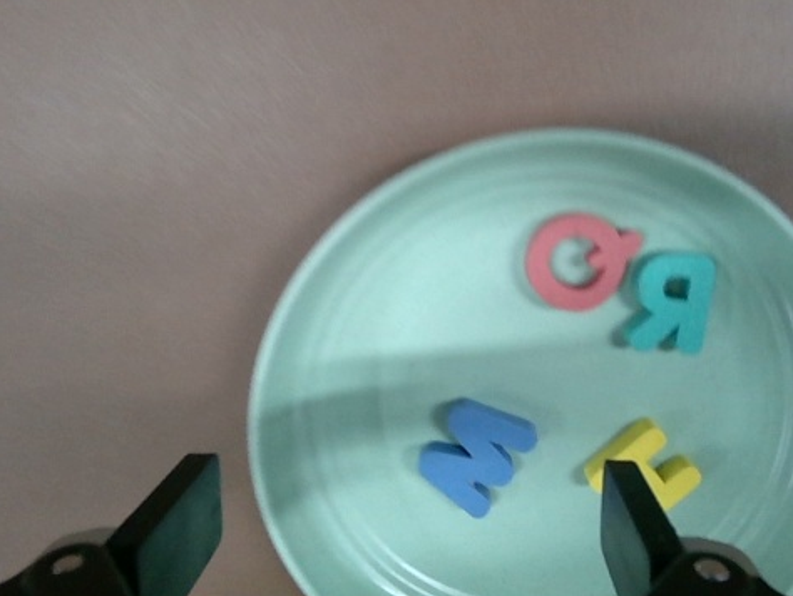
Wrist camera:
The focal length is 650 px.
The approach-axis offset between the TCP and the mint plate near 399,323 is 6.2 cm.
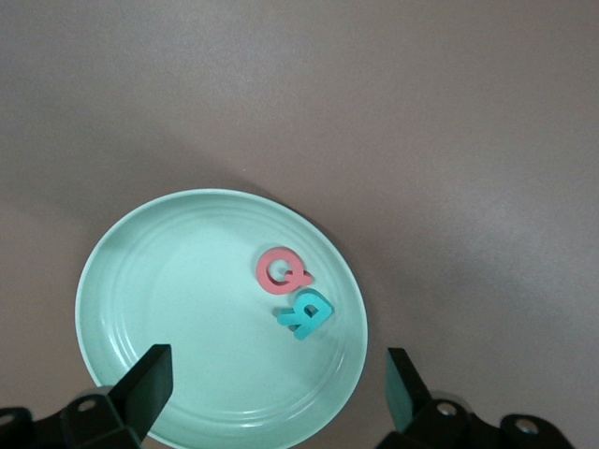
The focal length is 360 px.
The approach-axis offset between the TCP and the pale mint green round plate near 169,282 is 9.8 cm.
